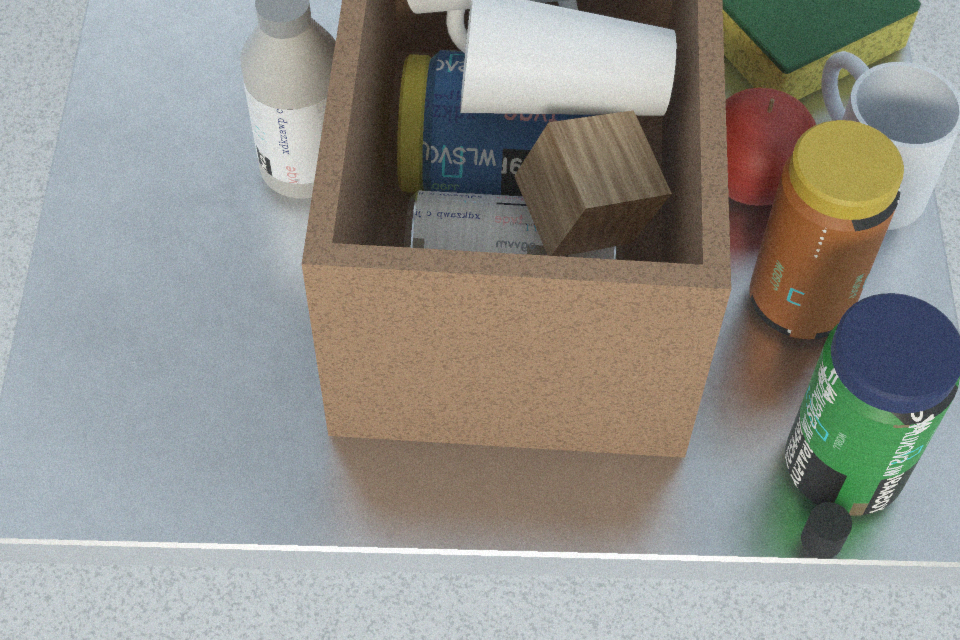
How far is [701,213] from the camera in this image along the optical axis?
72.3cm

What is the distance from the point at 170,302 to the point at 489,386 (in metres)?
0.220

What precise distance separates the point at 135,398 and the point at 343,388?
137 mm

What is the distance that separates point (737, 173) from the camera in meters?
0.894

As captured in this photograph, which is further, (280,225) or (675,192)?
(280,225)

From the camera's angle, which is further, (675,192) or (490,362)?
(675,192)

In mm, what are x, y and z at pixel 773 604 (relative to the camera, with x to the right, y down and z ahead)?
(302, 292, 1549)

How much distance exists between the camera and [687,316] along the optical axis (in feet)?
2.360

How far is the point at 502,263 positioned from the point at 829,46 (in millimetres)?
357

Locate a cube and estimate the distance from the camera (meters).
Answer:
(591, 183), 0.780 meters

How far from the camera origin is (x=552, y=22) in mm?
793

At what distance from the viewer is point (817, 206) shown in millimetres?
782

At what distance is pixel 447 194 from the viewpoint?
2.821 ft

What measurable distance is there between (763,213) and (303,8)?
0.310m

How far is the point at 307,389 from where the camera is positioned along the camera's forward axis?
2.827 feet

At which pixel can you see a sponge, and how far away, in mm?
(810,37), 956 mm

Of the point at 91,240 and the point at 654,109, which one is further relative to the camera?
the point at 91,240

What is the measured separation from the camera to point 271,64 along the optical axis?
84.4 cm

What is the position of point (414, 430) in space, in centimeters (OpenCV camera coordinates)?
(-3.6, 6.1, 83.4)
